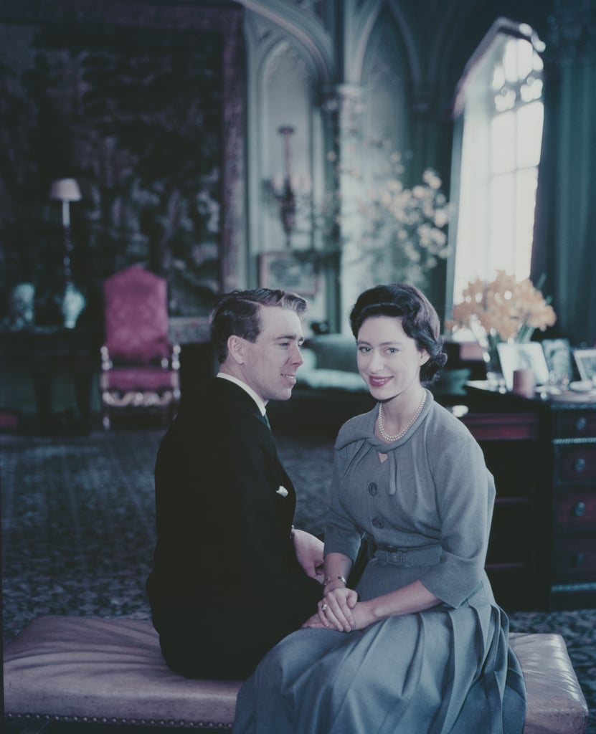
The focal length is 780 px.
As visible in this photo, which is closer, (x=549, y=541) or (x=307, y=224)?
(x=549, y=541)

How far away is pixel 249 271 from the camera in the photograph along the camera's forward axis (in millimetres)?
8469

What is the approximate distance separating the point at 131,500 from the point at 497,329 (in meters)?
2.69

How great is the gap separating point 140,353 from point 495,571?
17.2ft

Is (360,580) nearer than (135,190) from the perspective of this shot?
Yes

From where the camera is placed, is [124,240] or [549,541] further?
[124,240]

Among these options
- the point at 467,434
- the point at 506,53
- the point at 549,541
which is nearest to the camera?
the point at 467,434

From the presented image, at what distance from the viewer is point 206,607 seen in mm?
1746

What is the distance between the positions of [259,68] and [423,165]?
6.66 feet

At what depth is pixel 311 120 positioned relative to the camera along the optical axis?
8398 millimetres

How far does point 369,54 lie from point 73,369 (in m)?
4.55

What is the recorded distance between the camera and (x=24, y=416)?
318 inches

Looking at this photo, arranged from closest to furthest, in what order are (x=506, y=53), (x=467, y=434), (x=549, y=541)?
(x=467, y=434) → (x=549, y=541) → (x=506, y=53)

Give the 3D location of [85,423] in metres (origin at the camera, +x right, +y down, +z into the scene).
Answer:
(-2.01, 0.53, 7.37)

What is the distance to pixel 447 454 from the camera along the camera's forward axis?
1652 mm

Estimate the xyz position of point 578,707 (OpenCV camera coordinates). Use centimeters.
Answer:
(61, 74, 170)

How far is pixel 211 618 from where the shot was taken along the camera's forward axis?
174 centimetres

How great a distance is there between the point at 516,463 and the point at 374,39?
253 inches

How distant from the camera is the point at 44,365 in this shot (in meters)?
7.32

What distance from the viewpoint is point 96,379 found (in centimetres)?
825

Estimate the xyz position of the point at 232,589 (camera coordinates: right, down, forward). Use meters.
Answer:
(-0.14, 0.49, 1.73)

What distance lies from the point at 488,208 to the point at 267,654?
22.6 ft

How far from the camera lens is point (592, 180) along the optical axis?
214 inches
